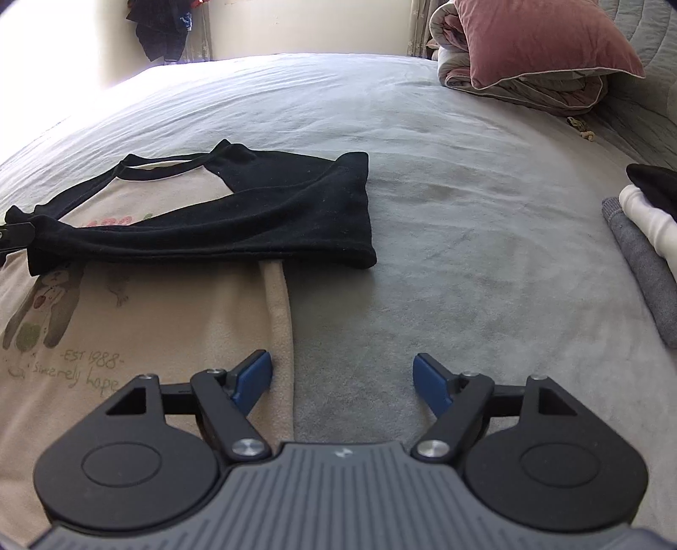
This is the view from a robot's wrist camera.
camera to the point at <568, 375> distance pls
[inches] about 6.1 inches
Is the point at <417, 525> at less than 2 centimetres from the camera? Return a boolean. false
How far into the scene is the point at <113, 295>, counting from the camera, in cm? about 19.1 centimetres
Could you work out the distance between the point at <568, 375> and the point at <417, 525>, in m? about 0.178 metres
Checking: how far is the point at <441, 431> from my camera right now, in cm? about 6.3 centimetres
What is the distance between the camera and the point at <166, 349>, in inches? about 6.4 inches
